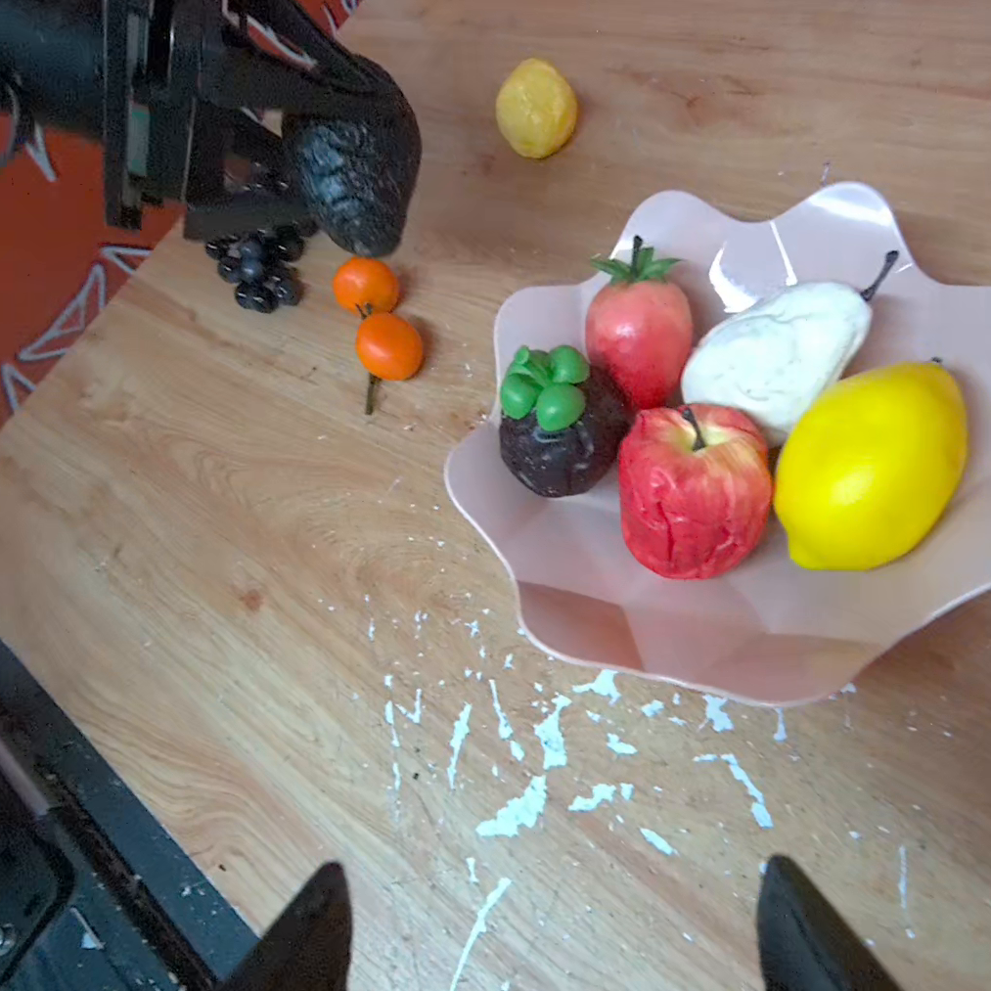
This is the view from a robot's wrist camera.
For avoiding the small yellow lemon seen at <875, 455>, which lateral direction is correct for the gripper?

left

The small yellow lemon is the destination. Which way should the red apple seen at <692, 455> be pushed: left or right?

right

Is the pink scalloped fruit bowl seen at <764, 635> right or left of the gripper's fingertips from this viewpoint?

right

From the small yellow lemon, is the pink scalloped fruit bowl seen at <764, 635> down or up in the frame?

down

